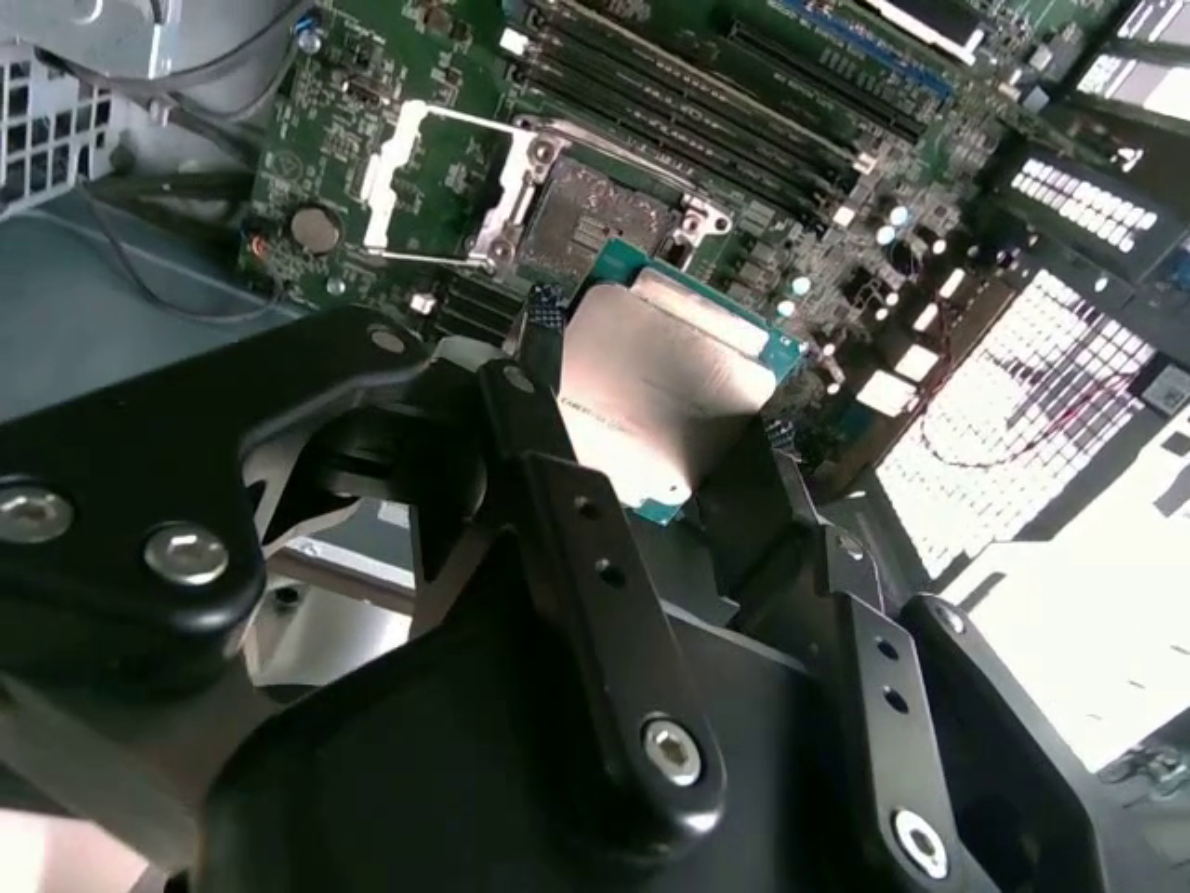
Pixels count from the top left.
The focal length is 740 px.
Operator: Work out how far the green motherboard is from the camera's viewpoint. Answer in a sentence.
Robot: Relative to the camera, the green motherboard sits at a depth of 312 millimetres.
